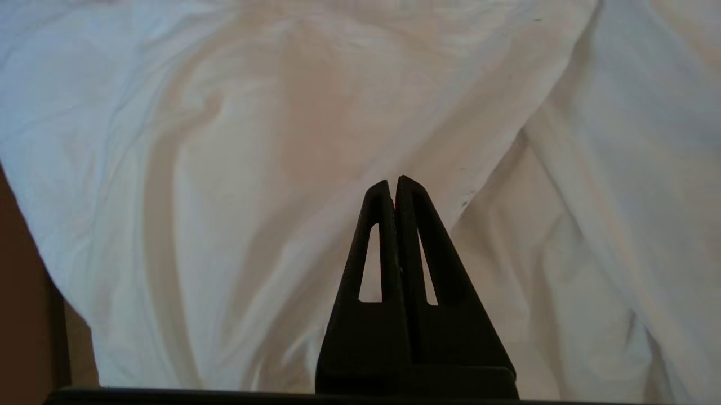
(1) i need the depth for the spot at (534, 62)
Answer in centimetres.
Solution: Depth: 21.6cm.
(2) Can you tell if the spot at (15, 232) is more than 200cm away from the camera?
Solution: nope
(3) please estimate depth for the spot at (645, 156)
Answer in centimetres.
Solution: Estimated at 19.3cm.
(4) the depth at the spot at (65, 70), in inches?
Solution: Close to 12.3in.
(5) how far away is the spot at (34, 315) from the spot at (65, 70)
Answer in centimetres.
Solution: I get 102.6cm.
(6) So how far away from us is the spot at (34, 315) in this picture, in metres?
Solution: Roughly 0.997m from the viewpoint.
